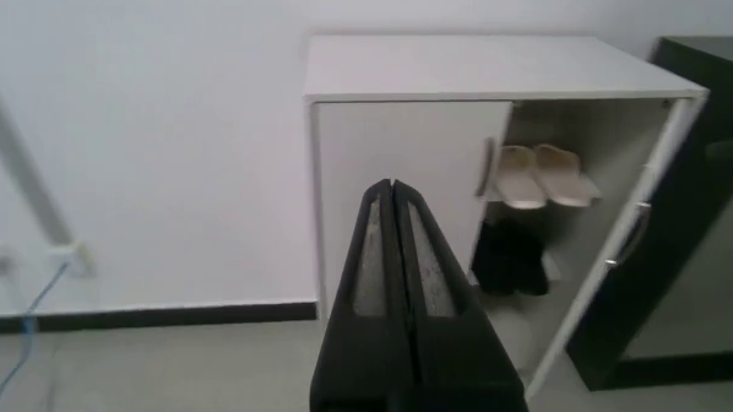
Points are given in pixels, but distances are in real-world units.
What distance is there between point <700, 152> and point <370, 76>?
Approx. 0.532 m.
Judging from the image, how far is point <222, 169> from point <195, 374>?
Approx. 0.503 m.
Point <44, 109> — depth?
Approx. 0.662 m.
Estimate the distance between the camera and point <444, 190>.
Approx. 0.527 m.
